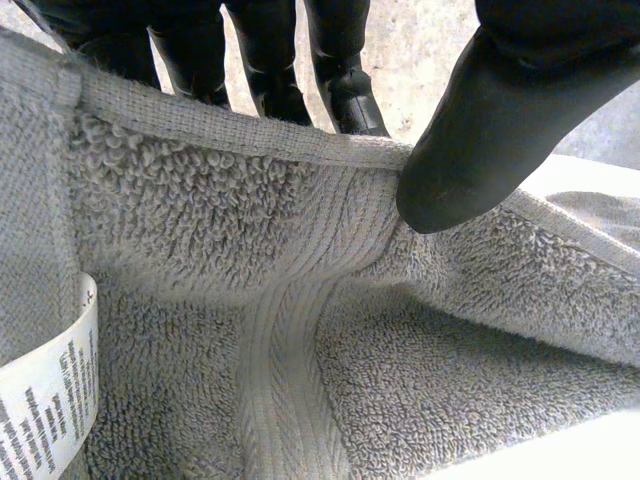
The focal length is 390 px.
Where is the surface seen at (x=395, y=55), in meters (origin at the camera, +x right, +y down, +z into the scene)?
(0.129, -0.327, 0.679)

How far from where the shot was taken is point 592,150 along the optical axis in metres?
0.99

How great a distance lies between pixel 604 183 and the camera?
657 millimetres

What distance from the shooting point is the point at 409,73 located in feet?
2.31

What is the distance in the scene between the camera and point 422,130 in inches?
29.96

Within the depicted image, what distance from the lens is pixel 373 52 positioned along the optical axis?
0.66 m

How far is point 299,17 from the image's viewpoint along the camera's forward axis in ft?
1.96

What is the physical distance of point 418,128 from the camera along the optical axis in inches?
29.79

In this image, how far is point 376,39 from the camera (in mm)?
655

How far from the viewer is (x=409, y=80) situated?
70.8 centimetres
